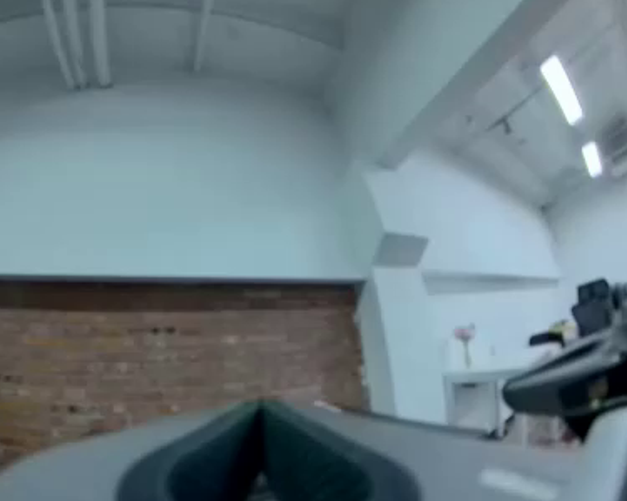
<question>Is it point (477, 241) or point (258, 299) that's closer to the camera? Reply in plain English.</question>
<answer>point (258, 299)</answer>
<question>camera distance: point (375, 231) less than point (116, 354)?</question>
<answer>No</answer>
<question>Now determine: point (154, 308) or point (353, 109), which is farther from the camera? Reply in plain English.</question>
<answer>point (353, 109)</answer>
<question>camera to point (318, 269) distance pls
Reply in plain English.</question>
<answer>It's roughly 1.32 meters from the lens.</answer>
